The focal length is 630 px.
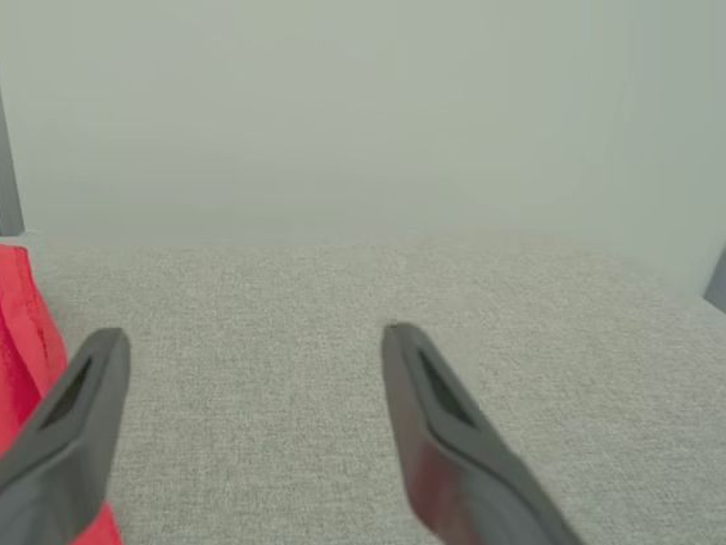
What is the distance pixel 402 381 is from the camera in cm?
9.7

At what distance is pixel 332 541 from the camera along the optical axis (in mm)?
240

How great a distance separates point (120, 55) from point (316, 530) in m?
0.601

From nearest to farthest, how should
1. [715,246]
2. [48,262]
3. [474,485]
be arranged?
[474,485], [48,262], [715,246]

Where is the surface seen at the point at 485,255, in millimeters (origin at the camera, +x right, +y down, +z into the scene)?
(87, -12, 497)

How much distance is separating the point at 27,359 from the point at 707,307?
0.438 meters

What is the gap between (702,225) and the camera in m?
0.940

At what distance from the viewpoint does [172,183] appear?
2.457 feet

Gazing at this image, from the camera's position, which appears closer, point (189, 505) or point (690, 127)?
point (189, 505)

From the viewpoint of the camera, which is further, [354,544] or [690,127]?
[690,127]

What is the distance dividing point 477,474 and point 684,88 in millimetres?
875

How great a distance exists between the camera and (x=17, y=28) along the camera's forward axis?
631 mm

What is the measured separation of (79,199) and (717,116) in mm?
790

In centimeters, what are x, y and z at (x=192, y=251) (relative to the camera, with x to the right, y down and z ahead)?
(-12.1, -1.5, 43.8)

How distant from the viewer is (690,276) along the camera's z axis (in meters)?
0.973

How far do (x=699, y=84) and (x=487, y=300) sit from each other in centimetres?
57.4

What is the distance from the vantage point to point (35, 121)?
0.677 meters

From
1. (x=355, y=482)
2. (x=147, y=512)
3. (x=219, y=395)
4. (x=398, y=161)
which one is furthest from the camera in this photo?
(x=398, y=161)

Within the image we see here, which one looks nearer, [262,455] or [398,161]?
[262,455]

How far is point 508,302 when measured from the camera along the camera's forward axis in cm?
42.8

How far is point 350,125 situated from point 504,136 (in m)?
0.190

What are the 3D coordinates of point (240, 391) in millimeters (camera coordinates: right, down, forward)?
(-60, 59, 304)

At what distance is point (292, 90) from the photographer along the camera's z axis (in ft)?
2.400
